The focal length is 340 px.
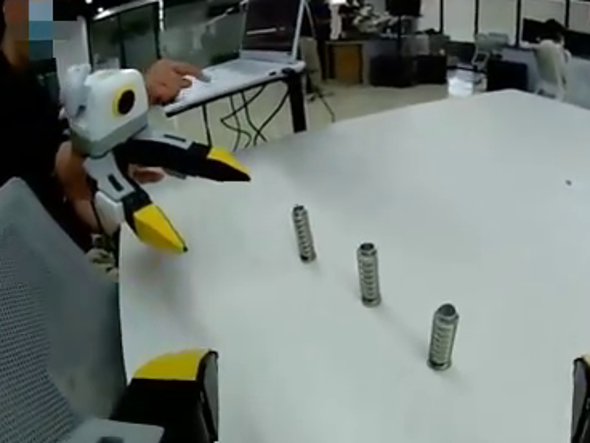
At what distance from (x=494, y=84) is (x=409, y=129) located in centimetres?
415.5

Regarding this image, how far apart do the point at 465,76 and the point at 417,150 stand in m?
4.952

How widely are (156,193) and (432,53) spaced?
502.1cm

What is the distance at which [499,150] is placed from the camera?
0.501 meters

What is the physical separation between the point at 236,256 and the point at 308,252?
86 millimetres

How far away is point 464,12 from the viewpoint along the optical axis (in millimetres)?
4546

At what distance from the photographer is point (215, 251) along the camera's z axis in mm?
384

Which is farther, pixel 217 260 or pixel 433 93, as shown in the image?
pixel 433 93

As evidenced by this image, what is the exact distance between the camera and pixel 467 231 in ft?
1.079

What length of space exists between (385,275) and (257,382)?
0.493 ft

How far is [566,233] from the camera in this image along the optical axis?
287mm

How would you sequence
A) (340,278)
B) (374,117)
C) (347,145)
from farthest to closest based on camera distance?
(374,117) → (347,145) → (340,278)

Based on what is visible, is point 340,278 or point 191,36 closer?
point 340,278

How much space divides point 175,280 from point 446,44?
563.7 cm

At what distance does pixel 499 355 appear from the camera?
0.651 feet

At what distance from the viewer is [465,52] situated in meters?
4.625

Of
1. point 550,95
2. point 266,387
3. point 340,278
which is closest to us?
point 266,387

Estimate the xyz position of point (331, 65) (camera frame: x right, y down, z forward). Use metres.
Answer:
(0.454, -2.393, 4.827)

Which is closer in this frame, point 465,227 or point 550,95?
point 465,227

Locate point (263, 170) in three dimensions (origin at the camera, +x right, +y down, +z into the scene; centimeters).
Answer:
(-5.3, -8.2, 55.5)

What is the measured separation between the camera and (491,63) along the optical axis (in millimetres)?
3614

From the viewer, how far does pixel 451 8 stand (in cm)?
467.9

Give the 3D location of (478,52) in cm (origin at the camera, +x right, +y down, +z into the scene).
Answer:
(264.9, -263.0, 415.5)
